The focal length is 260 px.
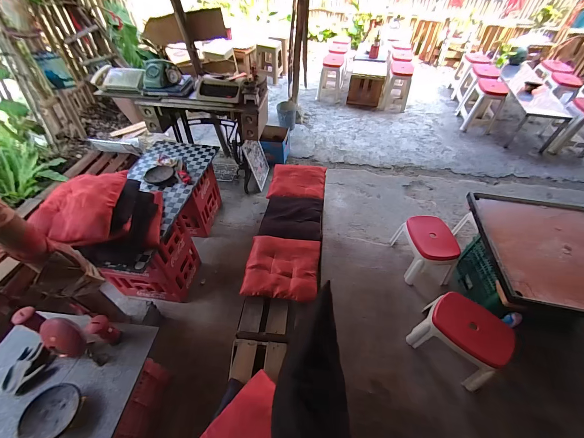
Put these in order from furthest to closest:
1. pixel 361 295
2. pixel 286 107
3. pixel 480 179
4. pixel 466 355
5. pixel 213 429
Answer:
pixel 286 107
pixel 480 179
pixel 361 295
pixel 466 355
pixel 213 429

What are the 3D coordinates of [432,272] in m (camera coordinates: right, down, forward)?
(0.796, 0.307, 1.478)

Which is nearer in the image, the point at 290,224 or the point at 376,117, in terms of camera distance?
the point at 290,224

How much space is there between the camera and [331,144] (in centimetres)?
240.9

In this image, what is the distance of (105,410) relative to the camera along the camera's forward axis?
885mm

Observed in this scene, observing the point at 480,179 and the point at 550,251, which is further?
the point at 480,179

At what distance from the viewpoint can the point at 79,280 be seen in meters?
0.872

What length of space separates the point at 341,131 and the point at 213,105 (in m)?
1.322

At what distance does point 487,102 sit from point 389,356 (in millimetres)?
2178

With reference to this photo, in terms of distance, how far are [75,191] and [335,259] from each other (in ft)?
4.496

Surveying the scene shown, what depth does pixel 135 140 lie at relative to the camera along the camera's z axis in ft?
7.883

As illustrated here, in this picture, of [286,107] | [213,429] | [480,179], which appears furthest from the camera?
[286,107]

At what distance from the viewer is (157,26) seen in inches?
62.19

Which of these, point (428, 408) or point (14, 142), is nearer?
point (428, 408)

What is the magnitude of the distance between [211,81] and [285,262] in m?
1.166

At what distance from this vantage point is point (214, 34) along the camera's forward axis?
1.596 m

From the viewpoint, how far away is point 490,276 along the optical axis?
130.4 cm

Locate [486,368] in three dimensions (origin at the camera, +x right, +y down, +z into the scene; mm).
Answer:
(834, 641, 1114)

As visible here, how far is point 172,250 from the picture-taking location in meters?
1.318

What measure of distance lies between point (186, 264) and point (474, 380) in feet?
5.043

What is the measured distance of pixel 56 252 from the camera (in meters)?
0.800

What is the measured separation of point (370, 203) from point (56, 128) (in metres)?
2.627

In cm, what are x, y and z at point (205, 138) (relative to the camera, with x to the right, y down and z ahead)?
(-83.7, -77.8, 252.5)
